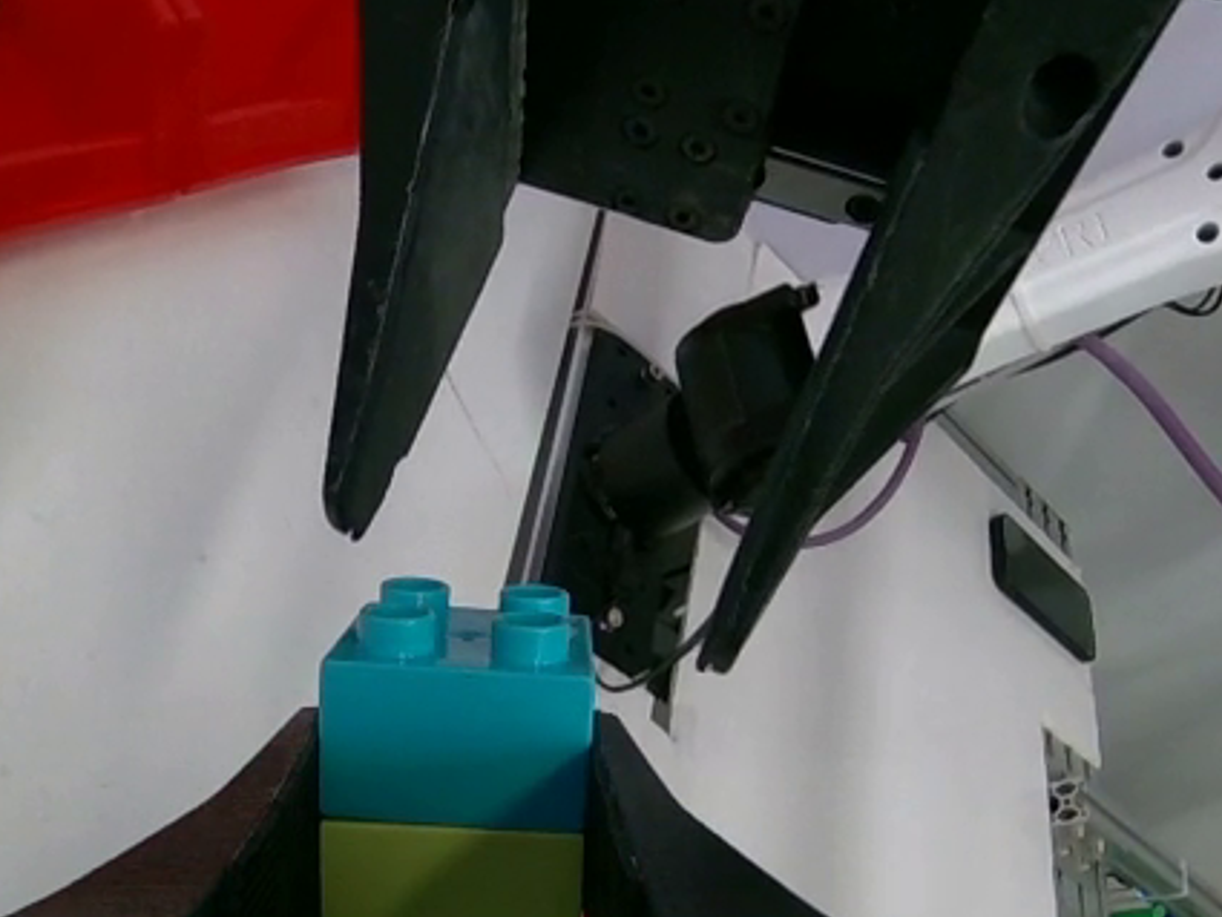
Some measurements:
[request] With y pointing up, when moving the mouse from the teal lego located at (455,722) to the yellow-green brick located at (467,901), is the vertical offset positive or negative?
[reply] negative
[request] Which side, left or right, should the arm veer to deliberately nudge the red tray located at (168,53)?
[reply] left
